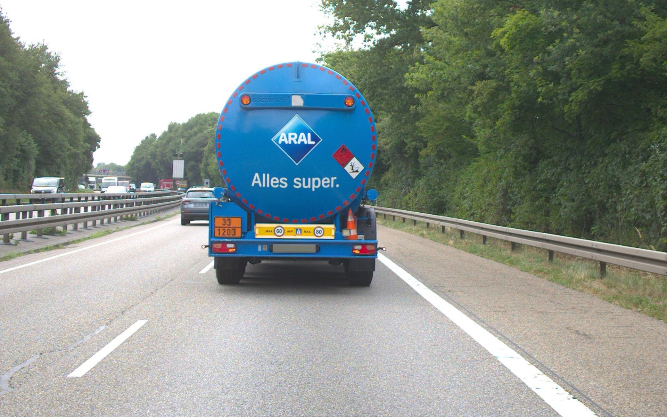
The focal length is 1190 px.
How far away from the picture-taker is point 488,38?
3415 cm

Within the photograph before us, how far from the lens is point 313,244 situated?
16476mm

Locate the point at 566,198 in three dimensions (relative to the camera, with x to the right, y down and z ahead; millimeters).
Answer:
(7332, -186, 37154)

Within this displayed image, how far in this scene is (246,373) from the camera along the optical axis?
9.79 meters

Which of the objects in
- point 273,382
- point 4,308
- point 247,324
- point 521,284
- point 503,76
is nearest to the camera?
point 273,382

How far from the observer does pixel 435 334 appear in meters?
12.8

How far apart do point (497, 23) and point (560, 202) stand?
6079 mm

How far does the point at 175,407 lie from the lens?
8226 millimetres

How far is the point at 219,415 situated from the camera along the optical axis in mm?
7891

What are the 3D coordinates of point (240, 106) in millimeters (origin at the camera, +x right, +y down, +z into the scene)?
(-1276, -1370, 16762)

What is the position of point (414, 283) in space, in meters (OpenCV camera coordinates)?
(1.43, 1.35, 20.38)

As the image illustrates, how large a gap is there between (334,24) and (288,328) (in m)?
51.7

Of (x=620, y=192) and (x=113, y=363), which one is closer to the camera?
(x=113, y=363)

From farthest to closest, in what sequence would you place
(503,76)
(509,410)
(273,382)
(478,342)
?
(503,76), (478,342), (273,382), (509,410)

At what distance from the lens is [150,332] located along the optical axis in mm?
12697

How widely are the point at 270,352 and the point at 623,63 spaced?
61.8 feet

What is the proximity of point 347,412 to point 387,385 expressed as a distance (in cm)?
121

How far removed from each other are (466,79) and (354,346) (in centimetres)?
2635

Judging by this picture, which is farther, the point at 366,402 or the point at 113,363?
the point at 113,363

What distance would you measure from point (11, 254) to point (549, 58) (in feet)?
46.2

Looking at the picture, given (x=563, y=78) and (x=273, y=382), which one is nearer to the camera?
(x=273, y=382)

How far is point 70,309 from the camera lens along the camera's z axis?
1525cm

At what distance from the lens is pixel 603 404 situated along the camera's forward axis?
28.1 ft
